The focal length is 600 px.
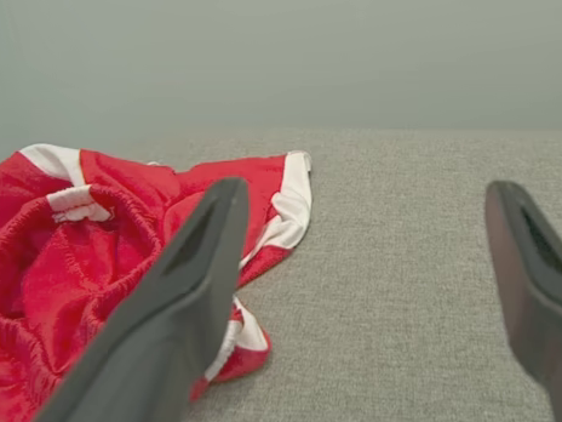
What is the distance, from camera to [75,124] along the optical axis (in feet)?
2.846

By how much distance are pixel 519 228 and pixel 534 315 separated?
0.051ft

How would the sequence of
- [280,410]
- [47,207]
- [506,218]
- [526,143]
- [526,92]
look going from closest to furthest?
[506,218], [280,410], [47,207], [526,143], [526,92]

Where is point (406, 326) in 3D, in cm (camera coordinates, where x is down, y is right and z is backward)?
(5.2, 5.7, -26.8)

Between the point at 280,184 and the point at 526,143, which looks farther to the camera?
the point at 526,143

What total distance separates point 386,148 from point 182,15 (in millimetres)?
429

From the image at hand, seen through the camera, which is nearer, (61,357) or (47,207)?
(61,357)

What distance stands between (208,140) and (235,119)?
1.135 feet

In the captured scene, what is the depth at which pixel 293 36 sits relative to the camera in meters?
0.726

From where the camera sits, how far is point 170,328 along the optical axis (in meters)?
0.080

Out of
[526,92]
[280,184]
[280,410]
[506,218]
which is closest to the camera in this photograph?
[506,218]

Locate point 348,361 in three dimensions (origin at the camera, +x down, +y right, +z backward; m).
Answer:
(0.064, 0.029, -0.257)

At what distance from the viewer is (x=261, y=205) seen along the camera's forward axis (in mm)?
330

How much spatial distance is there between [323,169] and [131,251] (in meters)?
0.148

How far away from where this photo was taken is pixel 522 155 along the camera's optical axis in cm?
39.2

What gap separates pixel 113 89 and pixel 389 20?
15.24 inches

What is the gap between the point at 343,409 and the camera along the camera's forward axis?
0.782 feet

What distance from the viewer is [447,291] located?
0.282 metres

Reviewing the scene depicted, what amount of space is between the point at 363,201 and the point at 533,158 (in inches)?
5.05

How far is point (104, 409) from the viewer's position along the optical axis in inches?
2.77

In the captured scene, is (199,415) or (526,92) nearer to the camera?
(199,415)

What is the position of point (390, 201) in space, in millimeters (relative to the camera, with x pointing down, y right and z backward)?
(-5, 67, -355)

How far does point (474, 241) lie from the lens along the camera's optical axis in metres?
0.312
